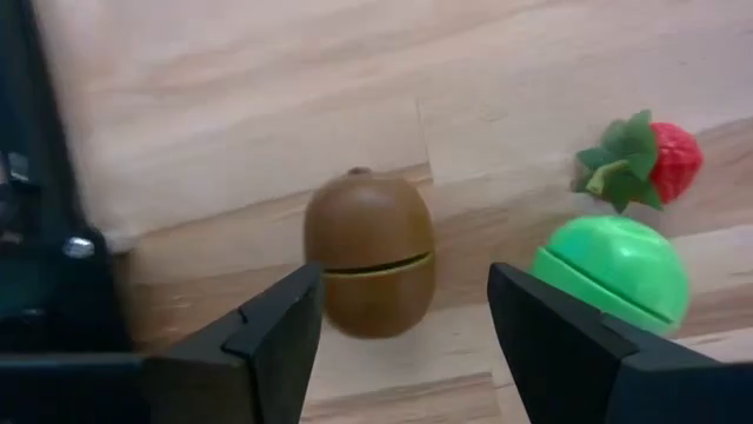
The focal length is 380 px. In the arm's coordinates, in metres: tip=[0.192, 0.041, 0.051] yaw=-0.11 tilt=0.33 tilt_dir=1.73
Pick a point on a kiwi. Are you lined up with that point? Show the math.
Kiwi: pixel (370, 252)
Going straight down, the gripper lands at: (414, 263)
Gap right in the picture: about -0.016 m
Gap up in the picture: about 0.005 m
Picture right, in the arm's axes = (cos(yaw), sin(yaw)) = (cos(-0.11), sin(-0.11)) = (0.994, -0.110)
Picture up, in the arm's axes = (-sin(yaw), cos(yaw)) = (0.110, 0.994)
Move = gap right * picture right + gap up * picture up = -0.016 * (0.994, -0.110) + 0.005 * (0.110, 0.994) = (-0.015, 0.007) m
Goal = tip + move = (0.192, 0.041) + (-0.015, 0.007) = (0.177, 0.048) m
Length of the move = sqrt((-0.015)^2 + 0.007^2) = 0.017 m
Lined up (within 0.02 m)? 0.017 < 0.02, so yes
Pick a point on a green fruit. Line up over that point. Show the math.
Green fruit: pixel (612, 270)
Going straight down, the gripper lands at: (414, 263)
Gap right in the picture: about 0.065 m
Gap up in the picture: about 0.000 m
Picture right, in the arm's axes = (cos(yaw), sin(yaw)) = (cos(-0.11), sin(-0.11)) = (0.994, -0.110)
Picture up, in the arm's axes = (-sin(yaw), cos(yaw)) = (0.110, 0.994)
Move = gap right * picture right + gap up * picture up = 0.065 * (0.994, -0.110) + 0.000 * (0.110, 0.994) = (0.065, -0.007) m
Goal = tip + move = (0.192, 0.041) + (0.065, -0.007) = (0.257, 0.034) m
Length of the move = sqrt(0.065^2 + (-0.007)^2) = 0.065 m
Lined up to begin with (within 0.02 m)? 0.065 >= 0.02, so no
